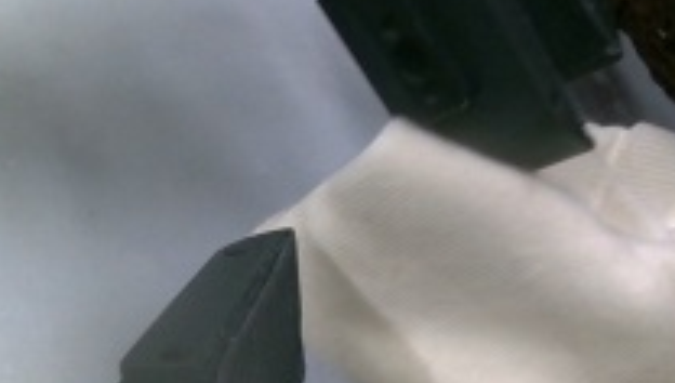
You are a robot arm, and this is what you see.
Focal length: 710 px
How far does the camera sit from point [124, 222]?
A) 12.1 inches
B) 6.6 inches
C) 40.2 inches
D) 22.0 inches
B)
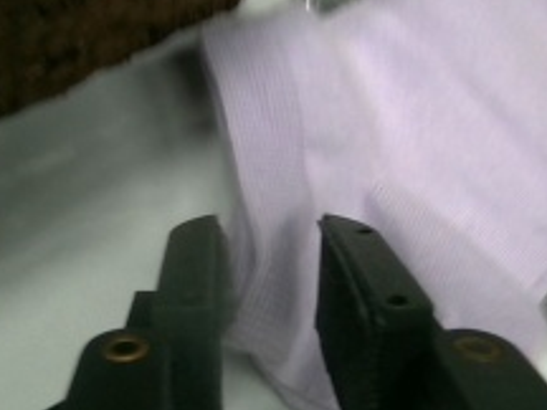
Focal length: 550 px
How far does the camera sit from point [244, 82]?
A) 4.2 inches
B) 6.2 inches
A)
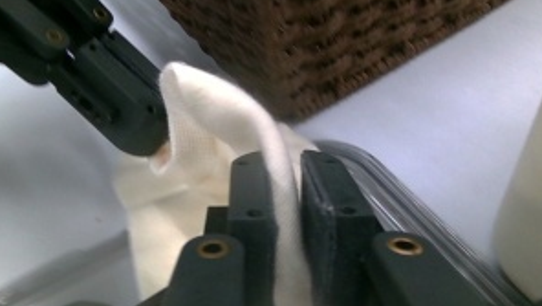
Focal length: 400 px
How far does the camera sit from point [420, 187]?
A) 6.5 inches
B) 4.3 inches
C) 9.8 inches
A)
